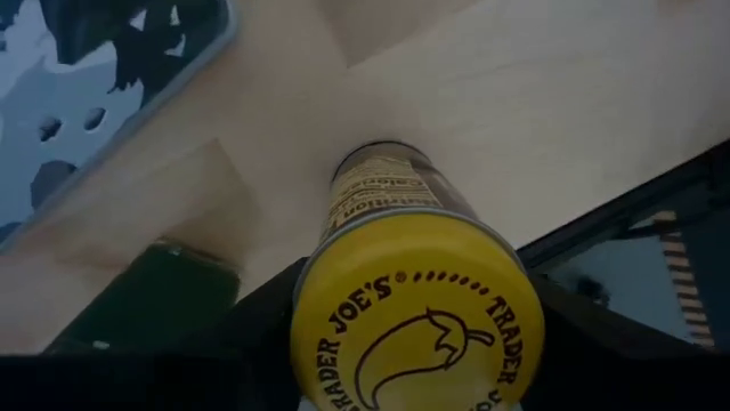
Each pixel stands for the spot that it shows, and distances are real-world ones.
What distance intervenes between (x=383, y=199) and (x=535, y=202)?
147 millimetres

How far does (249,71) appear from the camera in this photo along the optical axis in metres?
0.158

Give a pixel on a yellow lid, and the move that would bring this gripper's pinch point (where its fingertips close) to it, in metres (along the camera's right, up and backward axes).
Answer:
(416, 331), offset (0.000, -0.006, 0.035)

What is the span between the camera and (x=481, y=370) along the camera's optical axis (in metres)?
0.076

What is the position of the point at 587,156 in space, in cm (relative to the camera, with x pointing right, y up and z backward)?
(12.1, 2.9, -20.1)

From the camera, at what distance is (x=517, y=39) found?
0.567 feet

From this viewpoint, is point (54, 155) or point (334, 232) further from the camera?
point (54, 155)

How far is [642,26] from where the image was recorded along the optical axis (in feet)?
0.593

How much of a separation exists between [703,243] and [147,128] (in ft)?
1.001

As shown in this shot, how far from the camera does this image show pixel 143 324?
0.122 m

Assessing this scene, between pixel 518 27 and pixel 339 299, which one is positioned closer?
pixel 339 299

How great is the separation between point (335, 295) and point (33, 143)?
153 millimetres

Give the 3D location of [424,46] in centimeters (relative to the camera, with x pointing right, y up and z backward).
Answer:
(2.6, 7.4, -16.7)

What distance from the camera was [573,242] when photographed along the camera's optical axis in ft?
0.703

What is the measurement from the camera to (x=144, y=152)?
0.162m

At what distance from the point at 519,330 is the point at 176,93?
0.157 meters

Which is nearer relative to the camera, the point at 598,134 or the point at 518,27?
the point at 518,27

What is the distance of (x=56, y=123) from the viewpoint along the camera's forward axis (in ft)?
0.475
